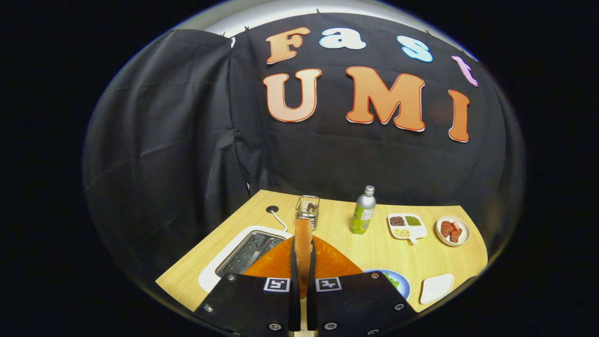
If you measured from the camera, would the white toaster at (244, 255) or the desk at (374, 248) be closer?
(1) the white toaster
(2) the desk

(1)

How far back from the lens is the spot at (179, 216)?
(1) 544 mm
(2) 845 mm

(1)

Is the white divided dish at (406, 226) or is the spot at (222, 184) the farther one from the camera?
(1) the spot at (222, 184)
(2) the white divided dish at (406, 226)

(1)

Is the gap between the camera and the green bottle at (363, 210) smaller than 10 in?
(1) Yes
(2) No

(2)

